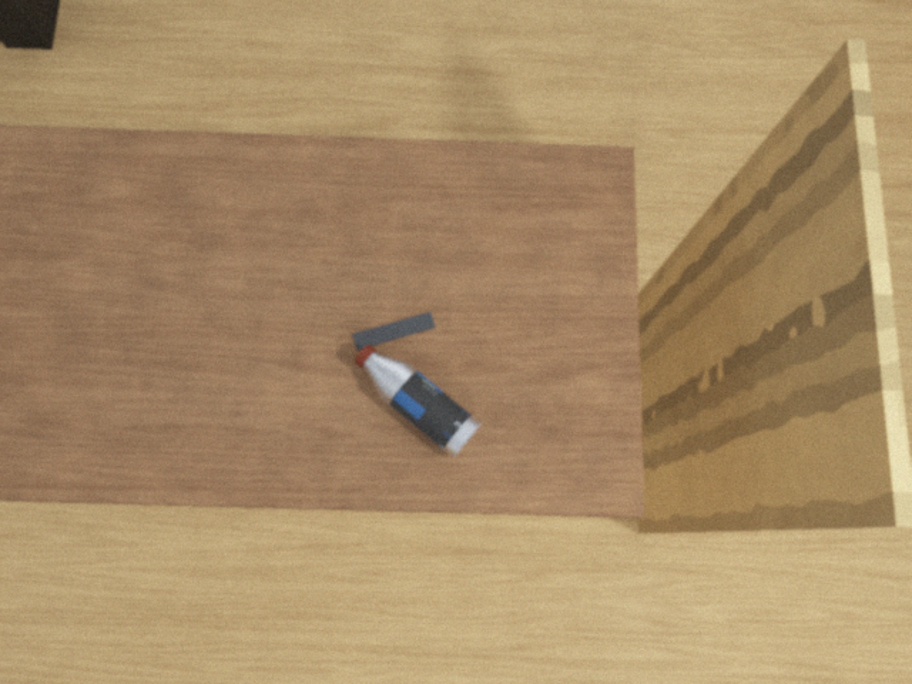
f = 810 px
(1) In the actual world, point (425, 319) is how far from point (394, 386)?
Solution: Roughly 11.8 cm
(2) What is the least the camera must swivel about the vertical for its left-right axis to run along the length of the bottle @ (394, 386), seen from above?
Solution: Roughly 39°
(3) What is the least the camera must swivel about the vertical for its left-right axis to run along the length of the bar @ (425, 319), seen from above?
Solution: Roughly 17°
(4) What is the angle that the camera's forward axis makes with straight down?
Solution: Roughly 14°
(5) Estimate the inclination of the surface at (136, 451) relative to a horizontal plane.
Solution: Roughly 0°
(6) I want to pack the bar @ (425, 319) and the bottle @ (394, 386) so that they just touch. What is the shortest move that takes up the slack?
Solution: Roughly 1.4 cm
